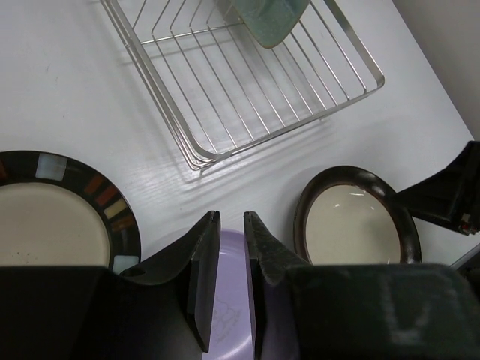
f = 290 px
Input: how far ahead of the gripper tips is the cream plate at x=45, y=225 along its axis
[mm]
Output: 79 millimetres
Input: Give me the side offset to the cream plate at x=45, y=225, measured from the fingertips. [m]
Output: 0.202 metres left
